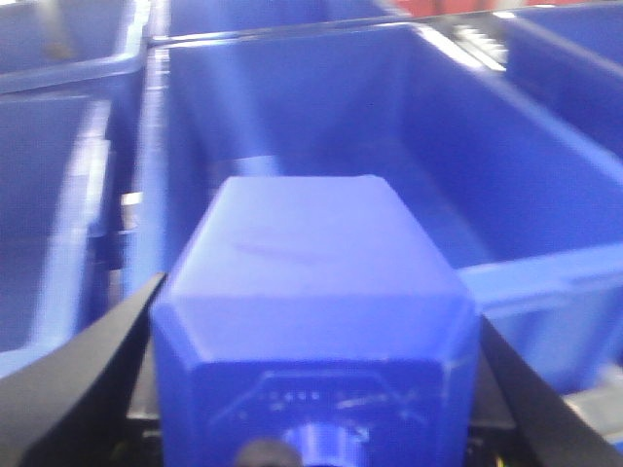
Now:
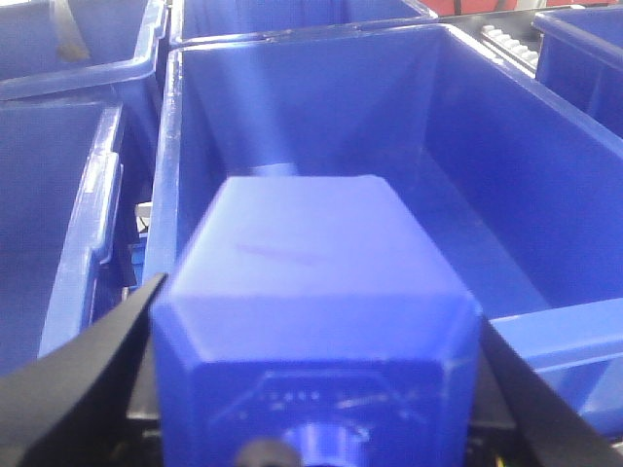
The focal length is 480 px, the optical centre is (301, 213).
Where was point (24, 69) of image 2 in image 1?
[18, 64]
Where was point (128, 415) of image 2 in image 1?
on the gripper
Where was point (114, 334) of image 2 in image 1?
on the gripper
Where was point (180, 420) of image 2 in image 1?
on the gripper
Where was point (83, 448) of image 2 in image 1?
on the gripper
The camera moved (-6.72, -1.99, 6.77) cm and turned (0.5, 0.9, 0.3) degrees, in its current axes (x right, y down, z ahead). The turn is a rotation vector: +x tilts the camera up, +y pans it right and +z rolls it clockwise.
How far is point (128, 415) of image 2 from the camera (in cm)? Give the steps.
In image 1: it moves with the camera, so can't triangulate
Depth ≈ 7.9 cm
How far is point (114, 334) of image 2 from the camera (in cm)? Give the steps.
In image 1: it moves with the camera, so can't triangulate
Depth ≈ 8.6 cm
